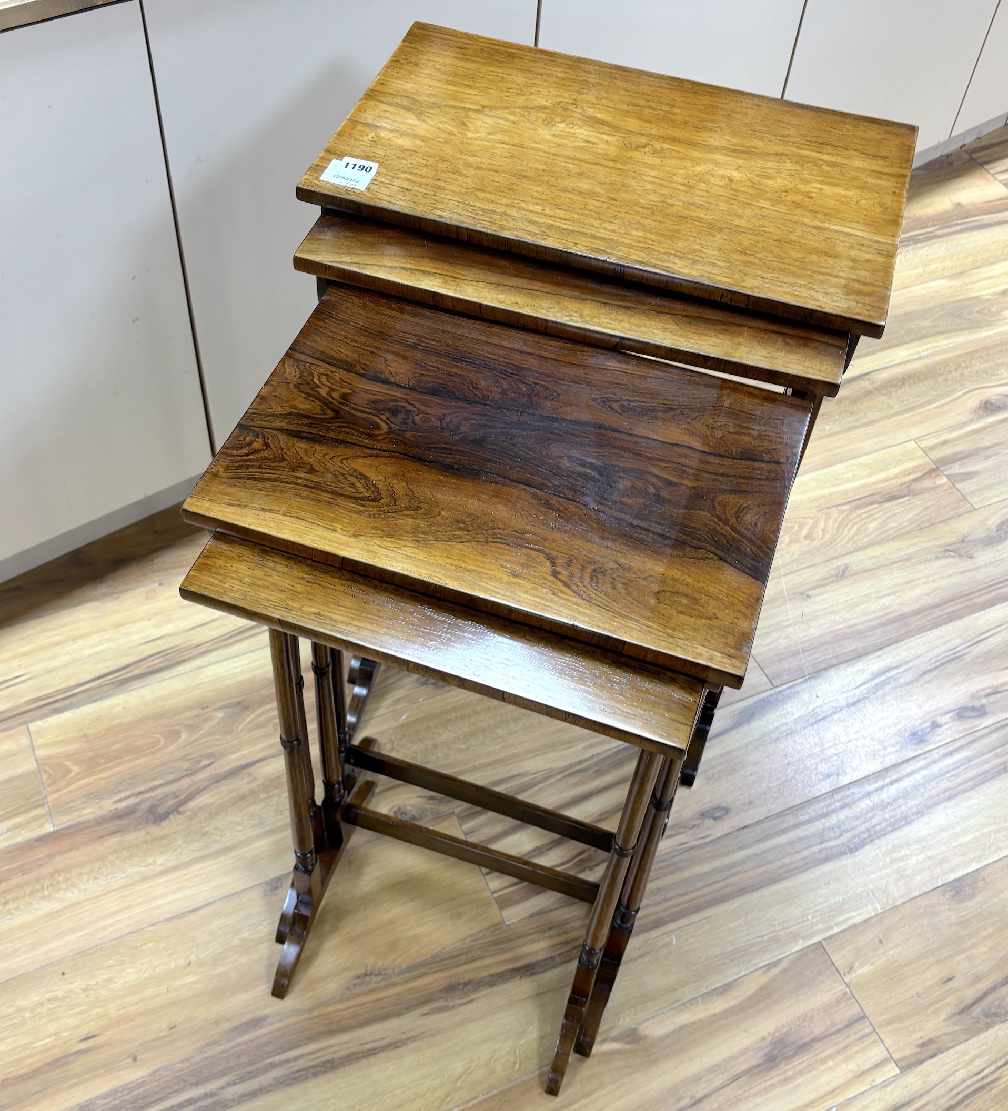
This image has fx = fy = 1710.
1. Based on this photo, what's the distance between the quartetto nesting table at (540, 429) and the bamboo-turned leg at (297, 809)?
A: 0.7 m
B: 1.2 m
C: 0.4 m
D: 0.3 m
C: 0.4 m
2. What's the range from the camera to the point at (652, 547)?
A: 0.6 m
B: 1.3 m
B: 1.3 m
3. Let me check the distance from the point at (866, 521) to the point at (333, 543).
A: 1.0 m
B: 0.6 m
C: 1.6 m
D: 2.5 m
A: 1.0 m
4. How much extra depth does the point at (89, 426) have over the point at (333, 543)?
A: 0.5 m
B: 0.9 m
A: 0.5 m
